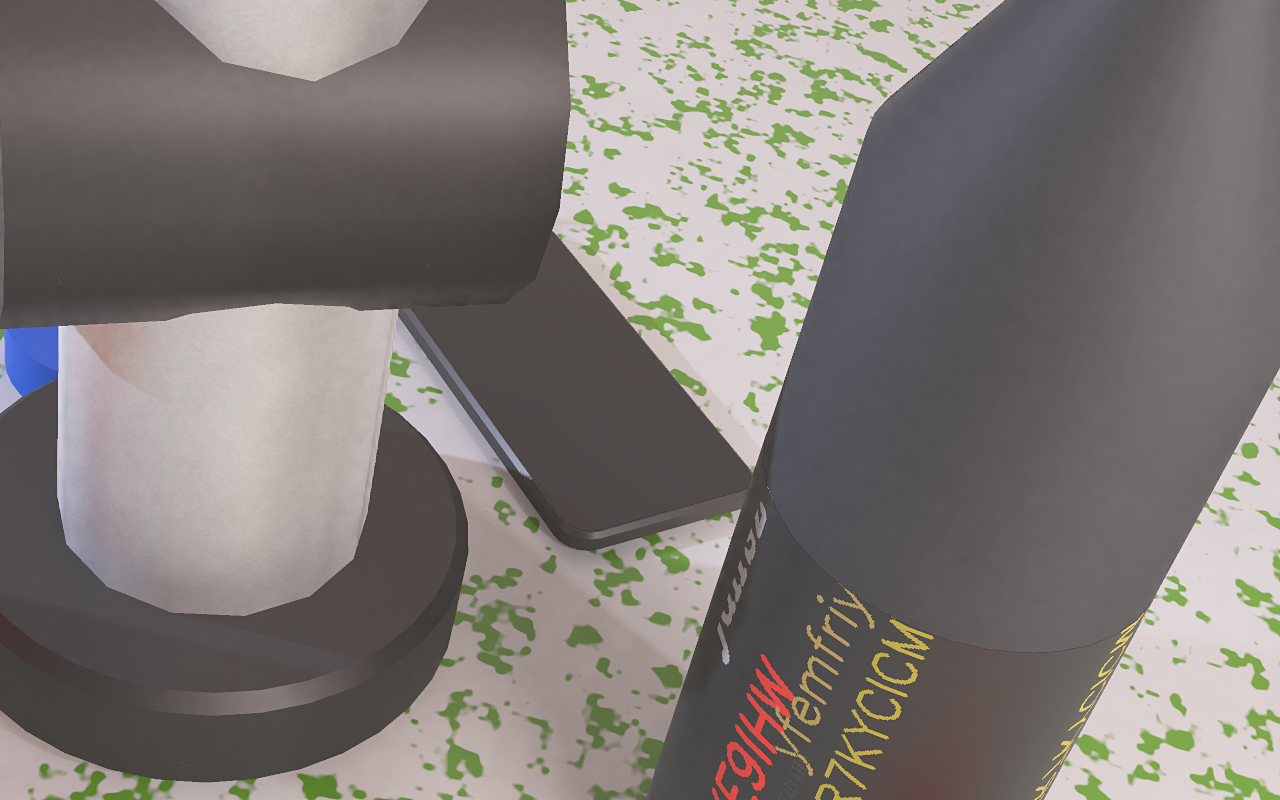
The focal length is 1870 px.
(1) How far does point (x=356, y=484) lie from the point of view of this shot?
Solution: It's roughly 49.2 cm from the lens.
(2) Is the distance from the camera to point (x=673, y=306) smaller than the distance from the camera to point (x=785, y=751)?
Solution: no
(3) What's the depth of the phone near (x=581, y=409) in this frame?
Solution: Approximately 62.4 cm.
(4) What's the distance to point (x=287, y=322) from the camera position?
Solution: About 43.1 cm.
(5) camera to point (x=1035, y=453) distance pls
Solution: It's 33.3 cm away.
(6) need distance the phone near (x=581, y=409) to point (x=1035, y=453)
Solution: It's about 30.4 cm.
